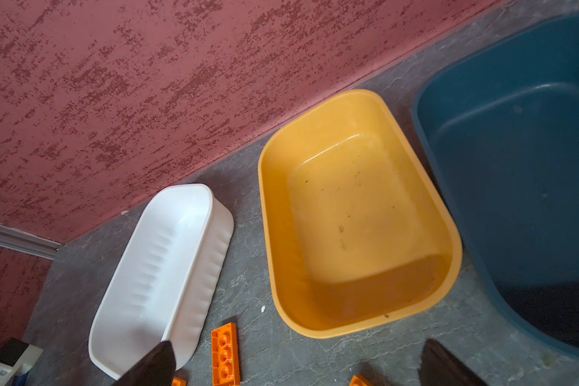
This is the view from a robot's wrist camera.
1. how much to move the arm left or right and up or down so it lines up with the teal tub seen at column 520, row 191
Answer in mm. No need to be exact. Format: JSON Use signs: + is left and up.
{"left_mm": -209, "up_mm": 2}
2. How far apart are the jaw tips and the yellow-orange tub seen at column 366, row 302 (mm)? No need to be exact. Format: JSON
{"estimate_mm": 179}
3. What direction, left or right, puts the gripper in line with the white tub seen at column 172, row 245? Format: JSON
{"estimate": "left"}
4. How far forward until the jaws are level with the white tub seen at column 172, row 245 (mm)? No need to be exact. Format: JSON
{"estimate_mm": 314}
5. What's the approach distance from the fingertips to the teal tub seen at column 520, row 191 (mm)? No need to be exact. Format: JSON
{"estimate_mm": 148}
